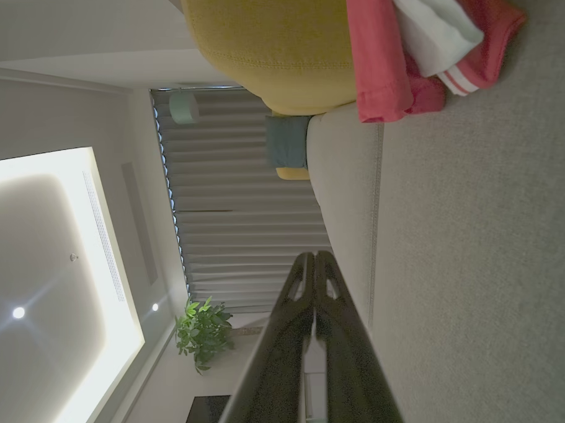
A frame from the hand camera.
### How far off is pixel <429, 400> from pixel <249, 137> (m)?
~3.71 m

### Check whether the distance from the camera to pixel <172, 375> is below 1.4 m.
no

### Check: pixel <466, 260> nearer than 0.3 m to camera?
yes

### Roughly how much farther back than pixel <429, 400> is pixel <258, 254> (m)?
~3.93 m

